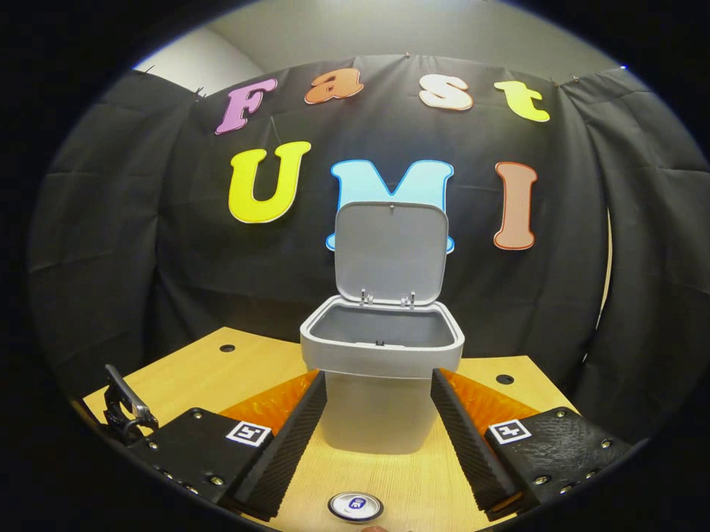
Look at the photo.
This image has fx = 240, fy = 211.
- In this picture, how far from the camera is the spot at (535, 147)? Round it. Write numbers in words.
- Forty-nine centimetres
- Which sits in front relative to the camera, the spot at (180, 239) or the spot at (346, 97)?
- The spot at (346, 97)
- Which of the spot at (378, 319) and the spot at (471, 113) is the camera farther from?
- The spot at (471, 113)
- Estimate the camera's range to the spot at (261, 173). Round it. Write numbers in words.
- Sixty-seven centimetres
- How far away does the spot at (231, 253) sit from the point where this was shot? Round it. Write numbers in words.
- Seventy-two centimetres
